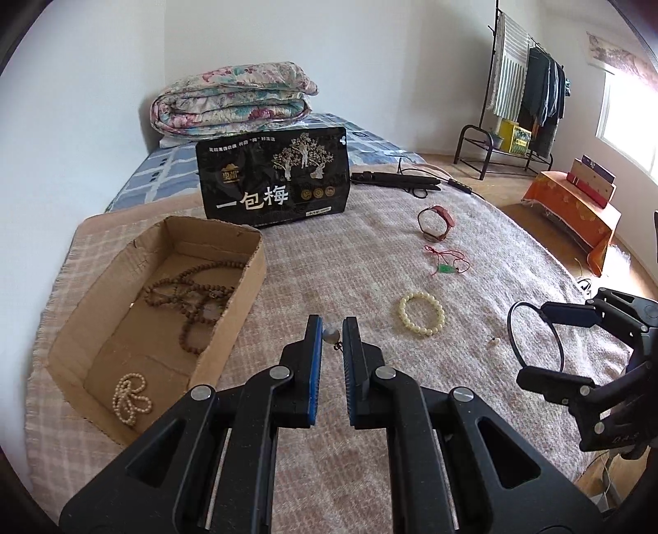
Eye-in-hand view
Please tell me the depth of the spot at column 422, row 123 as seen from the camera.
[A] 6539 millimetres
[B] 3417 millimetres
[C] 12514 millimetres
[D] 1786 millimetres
[D]
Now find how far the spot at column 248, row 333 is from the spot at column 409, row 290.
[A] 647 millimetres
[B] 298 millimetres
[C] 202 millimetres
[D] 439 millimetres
[C]
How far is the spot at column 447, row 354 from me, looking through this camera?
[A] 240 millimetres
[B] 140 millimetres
[A]
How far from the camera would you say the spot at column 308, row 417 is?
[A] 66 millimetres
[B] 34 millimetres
[A]
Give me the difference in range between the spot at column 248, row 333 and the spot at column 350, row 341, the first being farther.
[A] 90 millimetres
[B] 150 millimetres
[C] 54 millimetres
[B]
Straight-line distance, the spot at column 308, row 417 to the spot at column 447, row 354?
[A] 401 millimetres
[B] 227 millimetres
[B]
